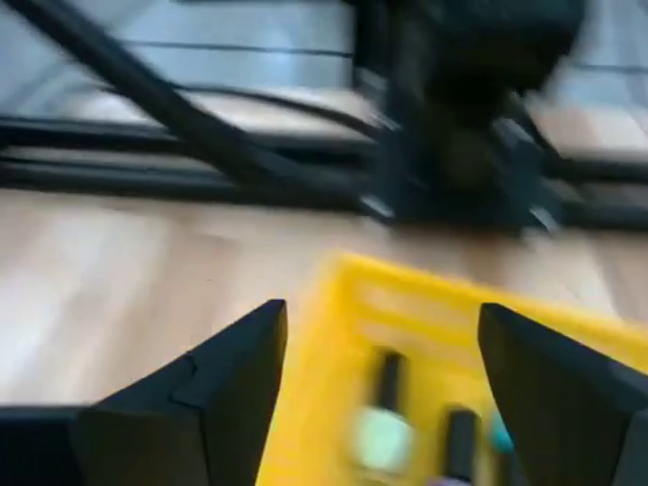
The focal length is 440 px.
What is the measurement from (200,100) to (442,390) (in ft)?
1.163

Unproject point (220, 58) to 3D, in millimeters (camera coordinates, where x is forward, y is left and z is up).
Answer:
(2469, 575, 1031)

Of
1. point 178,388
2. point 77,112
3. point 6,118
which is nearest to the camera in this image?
point 178,388

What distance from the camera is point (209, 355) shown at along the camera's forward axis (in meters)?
0.074

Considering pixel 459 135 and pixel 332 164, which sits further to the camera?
pixel 332 164

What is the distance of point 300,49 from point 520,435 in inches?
106.90

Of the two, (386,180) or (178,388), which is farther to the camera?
(386,180)

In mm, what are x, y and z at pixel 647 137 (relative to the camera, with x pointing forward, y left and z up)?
(374, -288, 94)

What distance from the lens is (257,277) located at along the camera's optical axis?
278 mm

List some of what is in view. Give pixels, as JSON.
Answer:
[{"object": "basket", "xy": [612, 351]}]

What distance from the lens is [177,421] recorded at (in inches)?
2.11

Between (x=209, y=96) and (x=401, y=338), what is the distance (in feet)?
1.087

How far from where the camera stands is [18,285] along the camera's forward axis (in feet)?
0.917

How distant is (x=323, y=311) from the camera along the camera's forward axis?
0.634ft

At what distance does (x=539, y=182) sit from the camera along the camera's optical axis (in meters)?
0.292

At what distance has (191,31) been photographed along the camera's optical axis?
2767 mm

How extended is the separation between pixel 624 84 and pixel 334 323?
8.767 ft

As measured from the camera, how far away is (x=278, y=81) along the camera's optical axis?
224.8 centimetres
